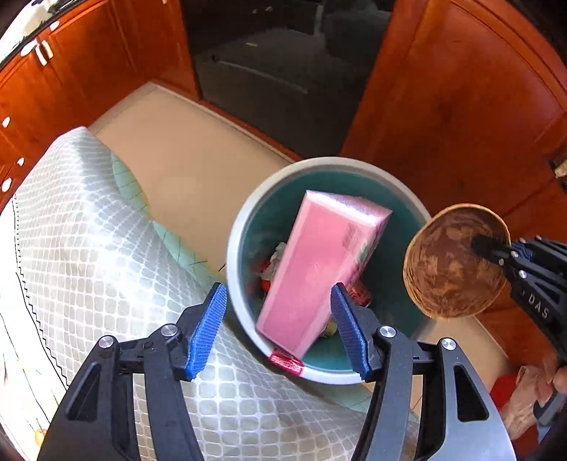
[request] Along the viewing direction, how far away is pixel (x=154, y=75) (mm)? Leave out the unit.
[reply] 772
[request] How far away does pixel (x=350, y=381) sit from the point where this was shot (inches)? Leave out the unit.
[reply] 6.1
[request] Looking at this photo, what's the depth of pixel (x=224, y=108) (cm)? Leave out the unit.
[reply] 70.0
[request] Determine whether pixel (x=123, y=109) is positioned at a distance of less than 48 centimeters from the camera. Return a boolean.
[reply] false
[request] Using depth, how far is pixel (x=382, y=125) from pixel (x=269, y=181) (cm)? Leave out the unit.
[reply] 30.2
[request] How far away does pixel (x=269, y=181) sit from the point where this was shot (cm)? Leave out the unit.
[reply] 22.3
